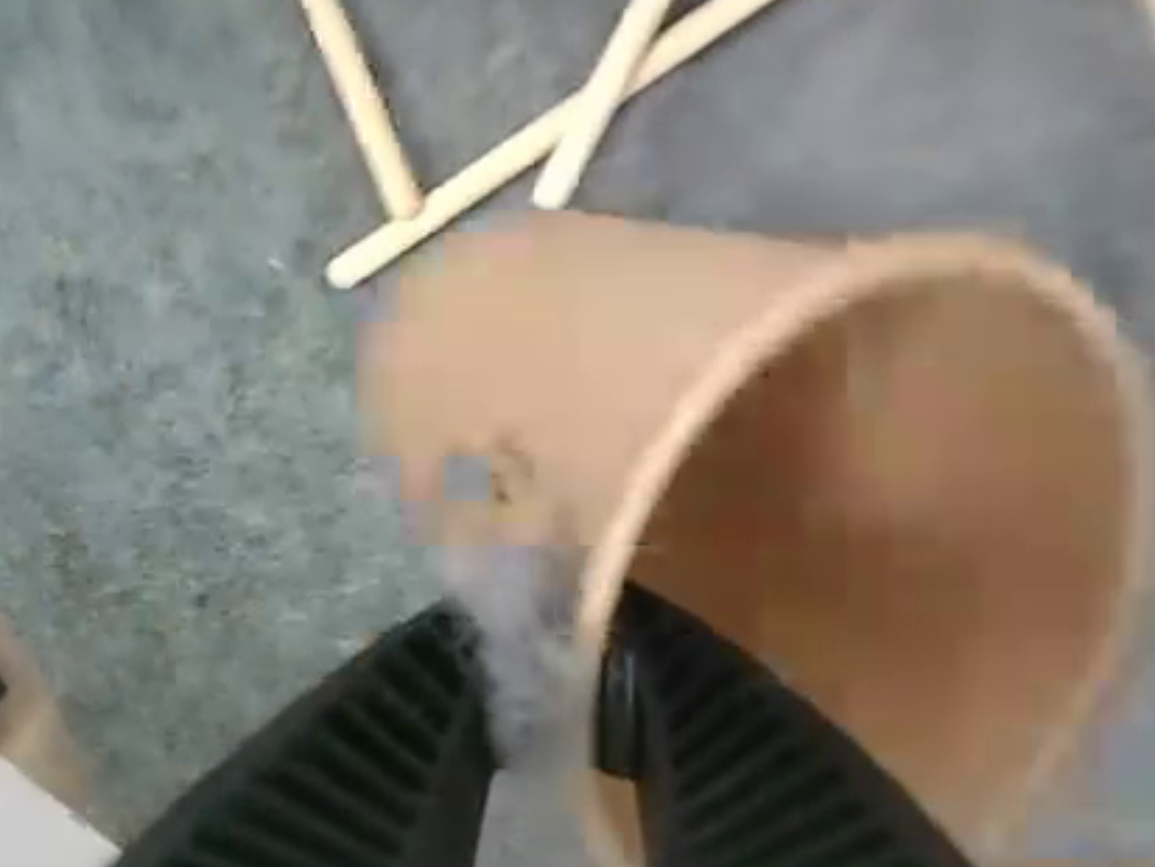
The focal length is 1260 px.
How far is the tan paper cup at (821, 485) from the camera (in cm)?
20.0
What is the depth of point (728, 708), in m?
0.113
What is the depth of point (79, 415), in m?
0.213
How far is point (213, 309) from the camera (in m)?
0.211
